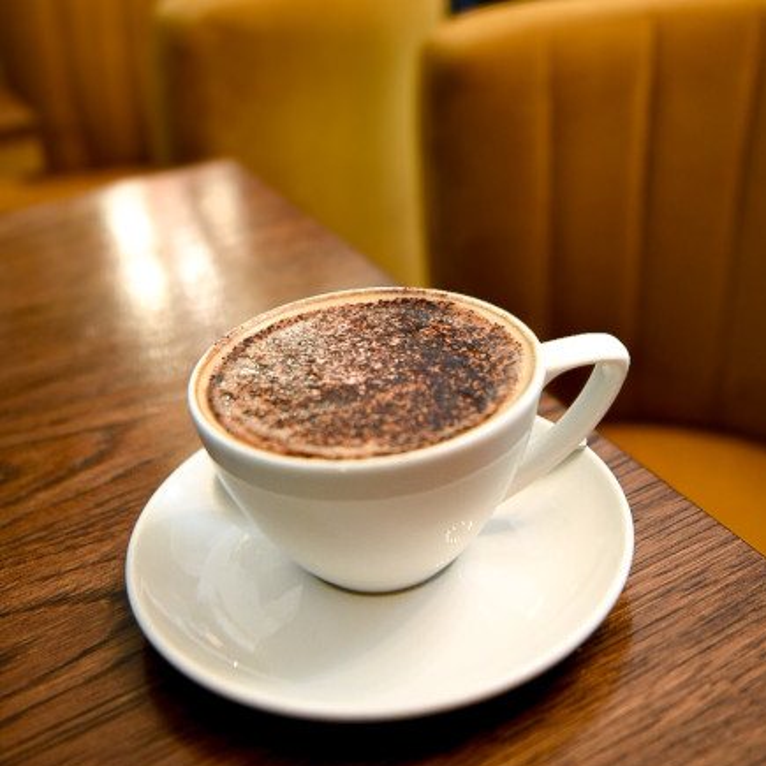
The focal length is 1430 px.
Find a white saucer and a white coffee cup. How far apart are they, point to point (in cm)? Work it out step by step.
White saucer: pixel (386, 633), depth ≈ 41.9 cm
White coffee cup: pixel (414, 483), depth ≈ 39.5 cm
Difference across the image ≈ 4.5 cm
Depth difference = 41.9 - 39.5 = 2.4 cm
Total distance = √(difference across the image² + depth difference²) = √(4.5² + 2.4²) = 5.1 cm
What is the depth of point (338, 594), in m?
0.437
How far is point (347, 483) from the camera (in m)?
0.391
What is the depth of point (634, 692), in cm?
40.6
